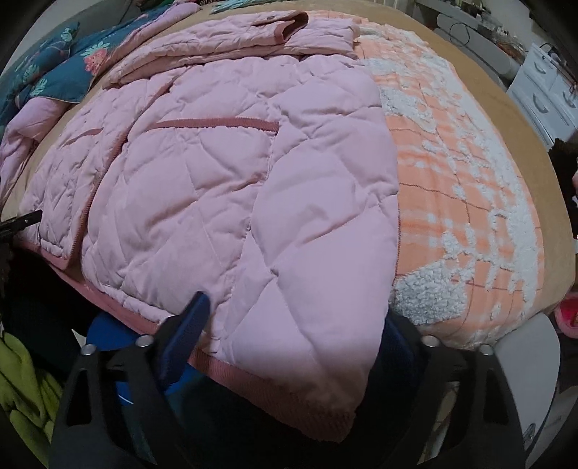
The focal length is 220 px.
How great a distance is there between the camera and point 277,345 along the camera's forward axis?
76 mm

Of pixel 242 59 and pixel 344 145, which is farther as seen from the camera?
pixel 242 59

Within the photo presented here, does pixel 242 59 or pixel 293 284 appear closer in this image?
pixel 293 284

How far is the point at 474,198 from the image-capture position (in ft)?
0.515

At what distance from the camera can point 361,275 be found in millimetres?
90

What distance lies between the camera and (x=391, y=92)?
0.215 metres

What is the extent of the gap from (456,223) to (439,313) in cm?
7.7

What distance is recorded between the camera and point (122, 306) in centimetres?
13.8

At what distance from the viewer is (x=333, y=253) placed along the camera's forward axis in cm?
9.7

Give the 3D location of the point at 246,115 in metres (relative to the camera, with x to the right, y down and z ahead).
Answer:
(-0.034, -0.103, 0.166)

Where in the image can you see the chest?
(541,89)

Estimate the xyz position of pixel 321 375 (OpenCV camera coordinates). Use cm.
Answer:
(1.2, 4.8, 6.5)

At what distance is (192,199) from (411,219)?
160 mm

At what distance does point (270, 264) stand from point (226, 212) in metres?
0.045

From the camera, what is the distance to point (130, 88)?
244 mm

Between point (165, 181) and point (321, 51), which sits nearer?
point (165, 181)

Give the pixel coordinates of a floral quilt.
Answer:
(61,72)

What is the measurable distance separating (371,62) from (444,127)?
0.166 metres

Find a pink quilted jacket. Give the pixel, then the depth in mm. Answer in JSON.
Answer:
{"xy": [216, 162], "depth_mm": 144}

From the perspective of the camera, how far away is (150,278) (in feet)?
0.413
